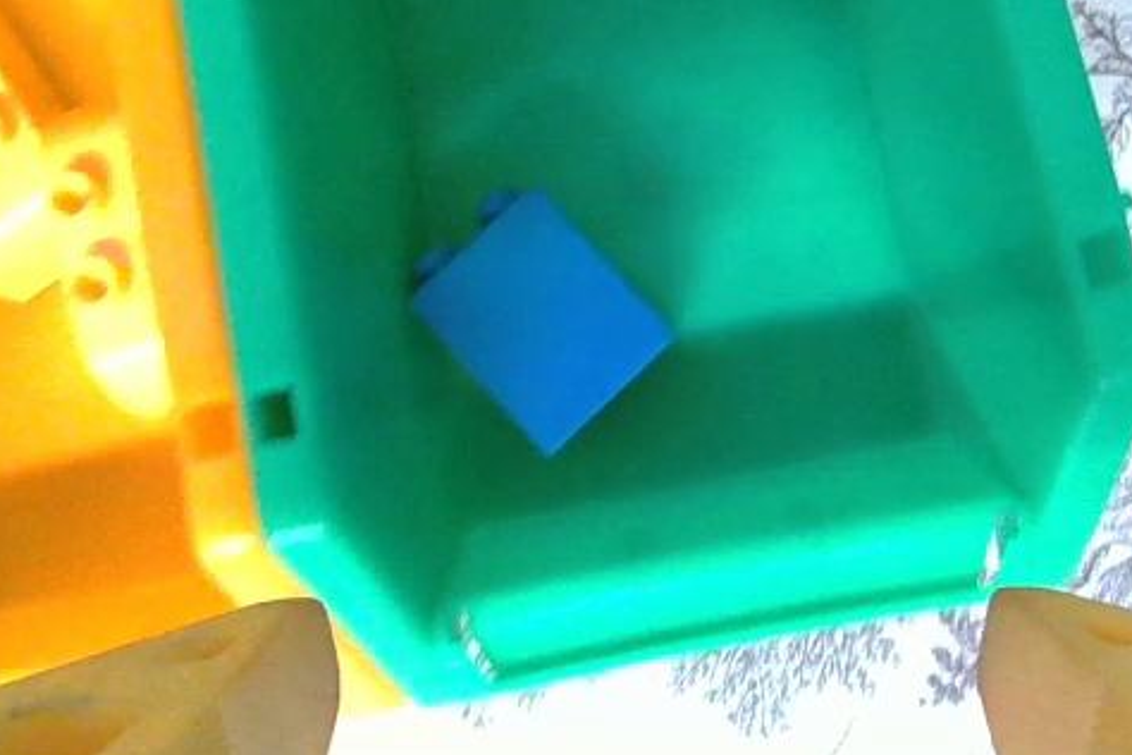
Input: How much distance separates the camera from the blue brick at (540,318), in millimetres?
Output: Around 169mm.
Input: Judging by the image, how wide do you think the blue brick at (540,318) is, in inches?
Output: Around 1.5in.
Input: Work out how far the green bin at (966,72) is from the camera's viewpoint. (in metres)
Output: Around 0.141m.
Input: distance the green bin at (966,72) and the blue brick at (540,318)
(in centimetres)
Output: Around 8.2cm.
